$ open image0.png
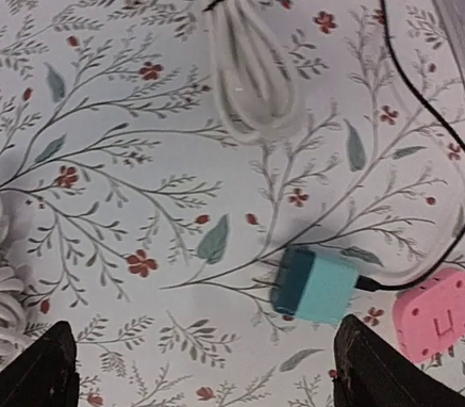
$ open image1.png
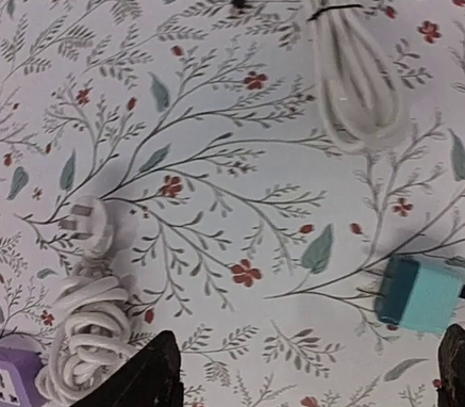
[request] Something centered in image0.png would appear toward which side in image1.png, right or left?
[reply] Right
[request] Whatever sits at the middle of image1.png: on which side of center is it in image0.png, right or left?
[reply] Left
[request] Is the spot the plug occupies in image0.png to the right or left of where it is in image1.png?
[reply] Left
